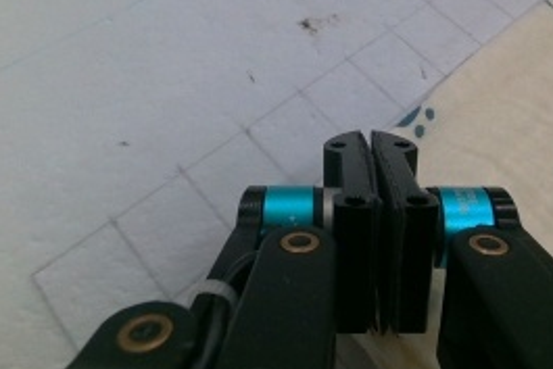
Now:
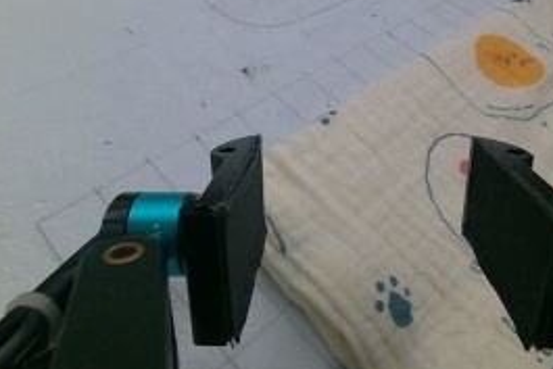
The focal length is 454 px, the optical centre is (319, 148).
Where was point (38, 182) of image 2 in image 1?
[31, 209]
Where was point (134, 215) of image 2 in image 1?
on the gripper
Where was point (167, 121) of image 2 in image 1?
[205, 107]
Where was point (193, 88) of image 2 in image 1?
[237, 54]
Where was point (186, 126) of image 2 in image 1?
[231, 113]
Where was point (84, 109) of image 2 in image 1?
[90, 91]
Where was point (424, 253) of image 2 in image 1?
out of view
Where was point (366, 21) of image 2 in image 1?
out of view
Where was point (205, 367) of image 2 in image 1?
out of view
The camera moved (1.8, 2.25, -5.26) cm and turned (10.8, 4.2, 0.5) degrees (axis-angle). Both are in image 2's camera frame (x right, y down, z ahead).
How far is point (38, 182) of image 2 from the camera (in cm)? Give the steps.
Same point in image 1: (31, 209)
Lens distortion: small
Corrected for the turn = (31, 209) rotated by (-10.8, -4.2, -0.5) degrees = (-32, 308)
Parallax in y = 308 - 182 = 126 px
Pixels from centre = 308 - 148 = 160 px
Depth = (focal length * move down - pixels from centre * move ahead) / parallax = (454 * 2.25 - 160 * (-5.26)) / 126 = (1021.5 - (-841.6)) / 126 = 1863.1 / 126 = 14.8 cm
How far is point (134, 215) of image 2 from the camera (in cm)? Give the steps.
Same point in image 1: it moves with the camera, so can't triangulate
Depth by eye ≈ 7.6 cm
